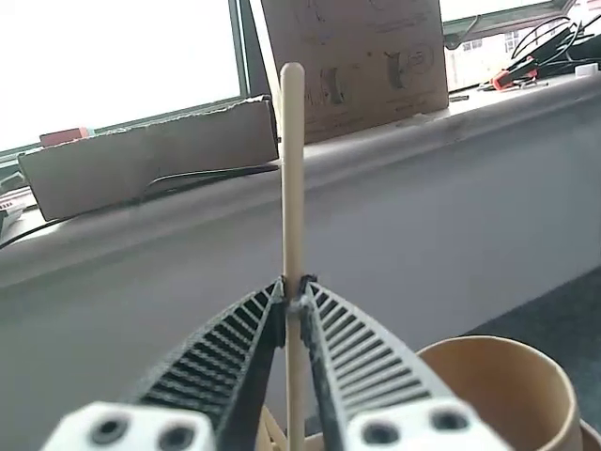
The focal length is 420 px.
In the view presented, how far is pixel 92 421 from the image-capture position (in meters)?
0.073

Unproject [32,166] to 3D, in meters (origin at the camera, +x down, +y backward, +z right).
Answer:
(-0.040, -0.296, -0.187)

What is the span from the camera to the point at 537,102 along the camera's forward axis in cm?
44.4

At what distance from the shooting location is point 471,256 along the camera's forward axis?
0.497 metres

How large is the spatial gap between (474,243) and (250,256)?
26.9cm

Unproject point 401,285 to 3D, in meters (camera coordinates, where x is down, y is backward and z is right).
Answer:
(0.067, -0.467, 0.111)

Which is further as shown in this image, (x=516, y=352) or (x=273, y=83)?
(x=273, y=83)

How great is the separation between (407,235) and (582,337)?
225 mm

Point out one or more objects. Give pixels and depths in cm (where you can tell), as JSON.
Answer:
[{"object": "wooden chopstick", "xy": [291, 178]}, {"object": "pale wall", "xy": [452, 216], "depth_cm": 47.2}]

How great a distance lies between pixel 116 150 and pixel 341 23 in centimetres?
25.1

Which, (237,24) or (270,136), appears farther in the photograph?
(237,24)

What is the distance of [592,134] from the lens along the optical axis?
0.525 metres

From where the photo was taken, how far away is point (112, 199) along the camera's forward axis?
32.0 centimetres

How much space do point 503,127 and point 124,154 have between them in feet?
1.249

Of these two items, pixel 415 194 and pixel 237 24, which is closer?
pixel 415 194

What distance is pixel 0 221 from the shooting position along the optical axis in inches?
11.81

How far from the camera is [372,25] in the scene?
0.426 m

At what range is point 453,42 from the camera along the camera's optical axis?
1.020 metres
